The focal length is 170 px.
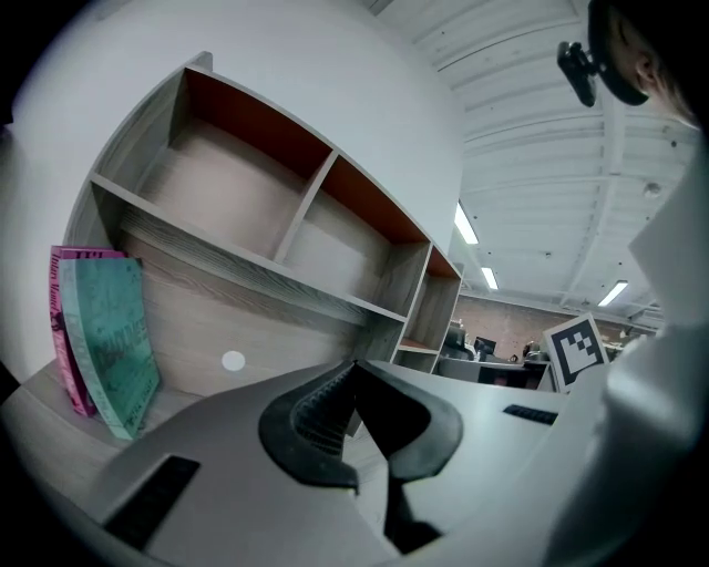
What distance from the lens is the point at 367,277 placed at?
1.527ft

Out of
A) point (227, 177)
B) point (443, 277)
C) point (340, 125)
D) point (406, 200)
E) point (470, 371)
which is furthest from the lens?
point (443, 277)

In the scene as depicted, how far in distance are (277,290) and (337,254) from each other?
16.6 cm

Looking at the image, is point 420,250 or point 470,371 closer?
point 470,371

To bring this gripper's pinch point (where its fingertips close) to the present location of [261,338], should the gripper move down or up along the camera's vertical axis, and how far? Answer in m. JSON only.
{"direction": "down", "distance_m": 0.072}

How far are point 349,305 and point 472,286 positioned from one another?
5353 mm

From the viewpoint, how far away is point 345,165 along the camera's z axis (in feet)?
0.846

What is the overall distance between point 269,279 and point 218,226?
142 mm

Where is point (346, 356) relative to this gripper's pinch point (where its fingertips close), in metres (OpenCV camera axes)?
(-0.026, 0.164, 0.345)

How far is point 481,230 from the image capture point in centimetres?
240.9

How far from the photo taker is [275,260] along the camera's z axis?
0.207 m

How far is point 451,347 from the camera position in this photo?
4.196 feet

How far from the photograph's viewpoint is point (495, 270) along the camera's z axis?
330.6 centimetres

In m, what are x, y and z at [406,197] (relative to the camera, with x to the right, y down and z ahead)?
(0.182, -0.283, 0.521)

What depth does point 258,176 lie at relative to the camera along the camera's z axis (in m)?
0.280

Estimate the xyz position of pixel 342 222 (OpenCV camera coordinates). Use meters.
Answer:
(-0.024, -0.147, 0.404)

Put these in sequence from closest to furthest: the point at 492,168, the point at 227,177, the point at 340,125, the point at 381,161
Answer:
the point at 227,177 < the point at 340,125 < the point at 381,161 < the point at 492,168

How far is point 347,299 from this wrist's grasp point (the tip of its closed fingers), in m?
0.170

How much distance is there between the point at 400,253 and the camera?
0.470 metres

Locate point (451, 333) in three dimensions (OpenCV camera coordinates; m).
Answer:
(0.871, 0.471, 1.310)

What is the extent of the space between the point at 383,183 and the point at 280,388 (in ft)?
1.766

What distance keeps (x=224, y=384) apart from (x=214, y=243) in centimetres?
32.5

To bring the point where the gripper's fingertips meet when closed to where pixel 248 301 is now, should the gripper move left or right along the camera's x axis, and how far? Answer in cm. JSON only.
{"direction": "left", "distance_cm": 21.6}

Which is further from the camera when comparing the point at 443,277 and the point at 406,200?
the point at 443,277

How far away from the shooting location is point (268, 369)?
1.108 ft

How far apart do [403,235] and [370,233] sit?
9.2cm

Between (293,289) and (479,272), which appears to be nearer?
(293,289)
